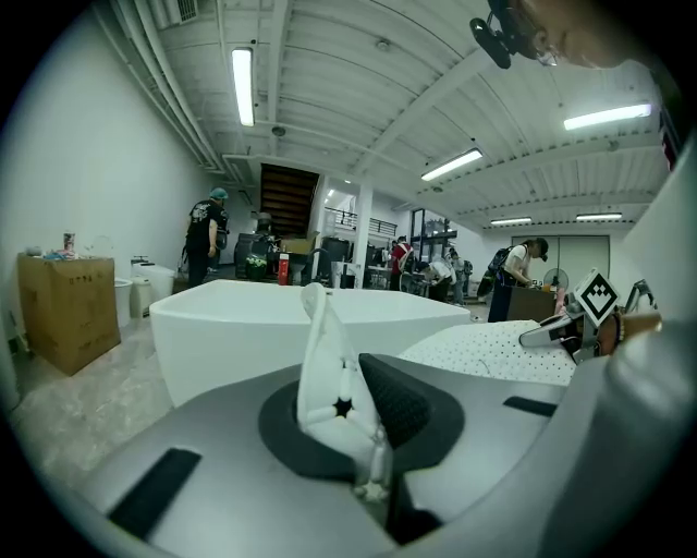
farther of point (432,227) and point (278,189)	point (432,227)
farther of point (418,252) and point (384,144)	point (418,252)
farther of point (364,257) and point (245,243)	point (364,257)
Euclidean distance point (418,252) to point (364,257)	2.98 m
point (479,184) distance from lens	2.77 m
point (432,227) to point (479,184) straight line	2.40 m
